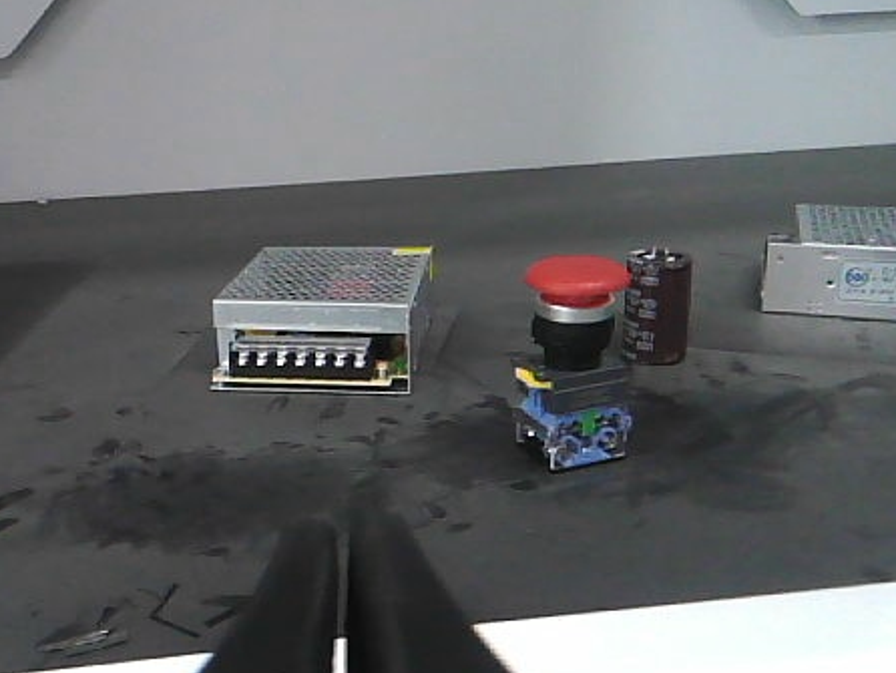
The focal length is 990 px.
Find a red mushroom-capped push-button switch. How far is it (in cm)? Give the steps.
Pixel: (569, 280)
Endpoints: (527, 282), (629, 282)
Span in the image = 629 - 527 = 102 px
Physical span ≈ 3.7 cm
Distance = focal length * physical span / span in the image = 990 * 3.7 / 102 = 35.9 cm
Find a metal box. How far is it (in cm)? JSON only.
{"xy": [314, 318], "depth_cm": 47.0}
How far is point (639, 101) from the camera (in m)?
0.983
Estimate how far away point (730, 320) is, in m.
0.538
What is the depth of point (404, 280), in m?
0.504
